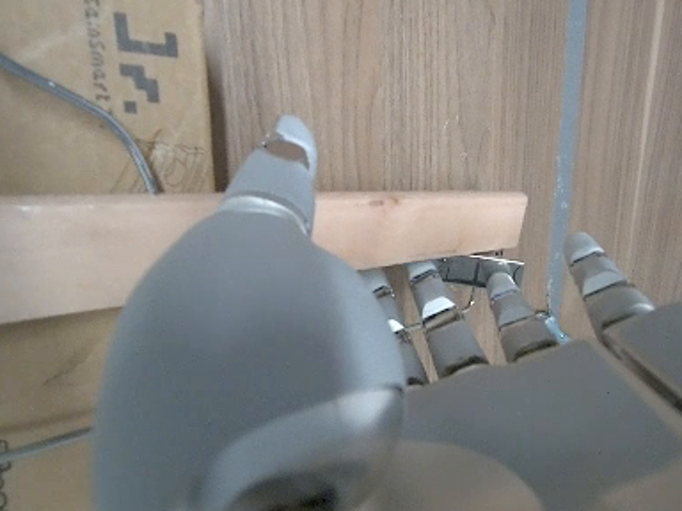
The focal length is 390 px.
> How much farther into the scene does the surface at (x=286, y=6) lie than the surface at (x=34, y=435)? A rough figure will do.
3 inches
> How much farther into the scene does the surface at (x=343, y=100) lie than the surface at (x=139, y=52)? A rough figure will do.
4 inches
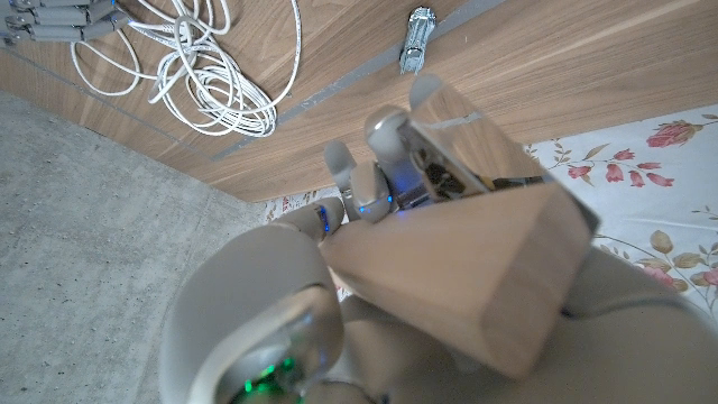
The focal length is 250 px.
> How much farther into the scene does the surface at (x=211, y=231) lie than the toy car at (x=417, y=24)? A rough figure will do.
25 inches
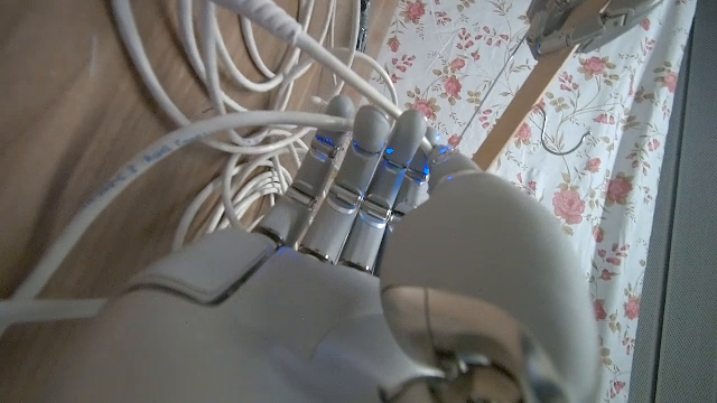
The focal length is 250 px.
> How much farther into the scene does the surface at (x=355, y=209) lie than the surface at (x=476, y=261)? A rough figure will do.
3 inches
